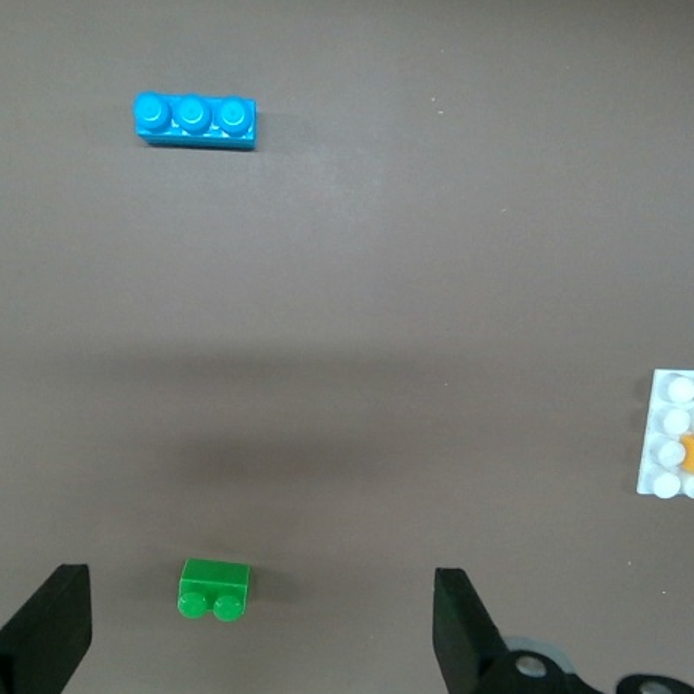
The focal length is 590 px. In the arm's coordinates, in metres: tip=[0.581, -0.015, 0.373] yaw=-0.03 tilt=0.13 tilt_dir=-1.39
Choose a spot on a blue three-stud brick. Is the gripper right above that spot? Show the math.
Blue three-stud brick: pixel (197, 121)
Where the gripper would land: (278, 340)
Offset right in the image ≈ -0.058 m
Offset up in the image ≈ 0.183 m
Image right, in the arm's axes = (cos(yaw), sin(yaw)) = (cos(-0.03), sin(-0.03)) = (1.000, -0.030)
Image up, in the arm's axes = (-sin(yaw), cos(yaw)) = (0.030, 1.000)
Move = offset right · image right + offset up · image up = -0.058 · (1.000, -0.030) + 0.183 · (0.030, 1.000) = (-0.053, 0.185) m
Goal = tip + move = (0.581, -0.015) + (-0.053, 0.185) = (0.528, 0.170) m
Distance to move = √((-0.053)² + 0.185²) = 0.192 m
Lined up (within 0.02 m)? 0.192 ≥ 0.02, so no
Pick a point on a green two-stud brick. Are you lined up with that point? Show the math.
Green two-stud brick: pixel (211, 586)
Where the gripper would land: (278, 340)
Offset right in the image ≈ -0.068 m
Offset up in the image ≈ -0.225 m
Image right, in the arm's axes = (cos(yaw), sin(yaw)) = (cos(-0.03), sin(-0.03)) = (1.000, -0.030)
Image up, in the arm's axes = (-sin(yaw), cos(yaw)) = (0.030, 1.000)
Move = offset right · image right + offset up · image up = -0.068 · (1.000, -0.030) + (-0.225) · (0.030, 1.000) = (-0.075, -0.223) m
Goal = tip + move = (0.581, -0.015) + (-0.075, -0.223) = (0.506, -0.238) m
Distance to move = √((-0.075)² + (-0.223)²) = 0.235 m
Lined up (within 0.02 m)? 0.235 ≥ 0.02, so no
